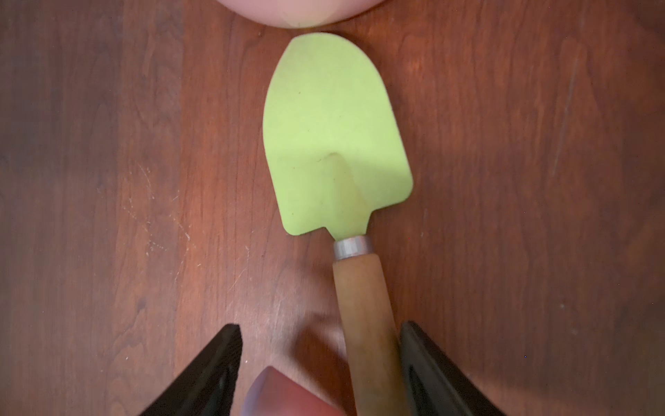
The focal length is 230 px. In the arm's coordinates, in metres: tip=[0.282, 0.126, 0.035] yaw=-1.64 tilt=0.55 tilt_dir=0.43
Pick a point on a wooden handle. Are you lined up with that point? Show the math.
Wooden handle: at (367, 317)
Going straight down, the gripper lands at: (339, 309)
Gap right in the picture ≈ 0.017 m
Gap up in the picture ≈ 0.010 m, after correcting for the viewing angle (in raw pixels, the point is below the landing spot)
Picture right, in the arm's axes = (cos(yaw), sin(yaw)) = (cos(-1.64), sin(-1.64)) = (-0.069, -0.998)
Picture up, in the arm's axes = (-sin(yaw), cos(yaw)) = (0.998, -0.069)
Move = gap right · picture right + gap up · picture up = 0.017 · (-0.069, -0.998) + 0.010 · (0.998, -0.069) = (0.009, -0.018) m
Goal = tip + move = (0.282, 0.126) + (0.009, -0.018) = (0.291, 0.108) m
Distance to move = √(0.009² + (-0.018)²) = 0.02012 m
Lined up (within 0.02 m)? 0.02012 ≥ 0.02, so no
